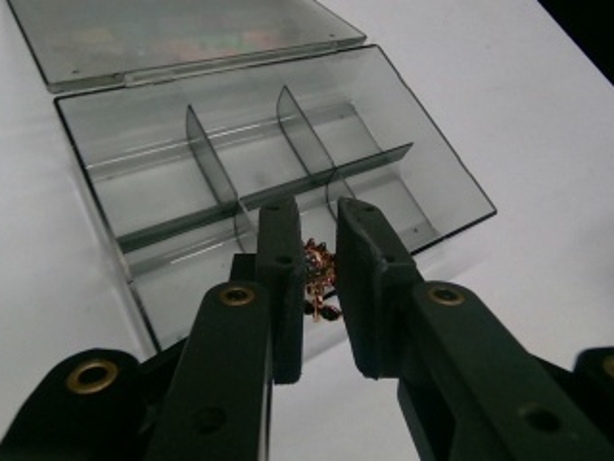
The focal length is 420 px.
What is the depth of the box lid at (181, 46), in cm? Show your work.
Actual size ≈ 16.7 cm
Edge pixels: (31, 46), (350, 46)
Size in pixels = 350 − 31 = 319 px
Distance = focal length × actual size / size in pixels = 420 × 16.7 / 319 = 22.0 cm
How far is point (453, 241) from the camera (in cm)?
25.8
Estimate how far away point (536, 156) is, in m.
0.321
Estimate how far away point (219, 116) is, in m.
0.239
